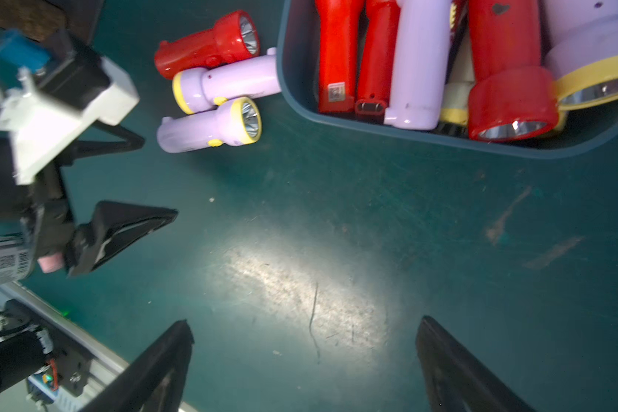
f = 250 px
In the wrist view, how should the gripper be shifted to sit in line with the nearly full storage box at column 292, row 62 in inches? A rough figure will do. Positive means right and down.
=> (0, -4)
